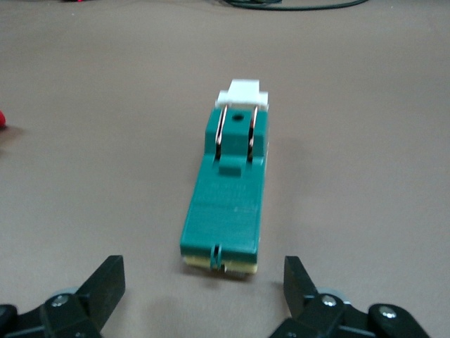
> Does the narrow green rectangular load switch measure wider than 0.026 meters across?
yes
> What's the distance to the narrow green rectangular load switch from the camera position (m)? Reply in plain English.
About 0.152 meters.
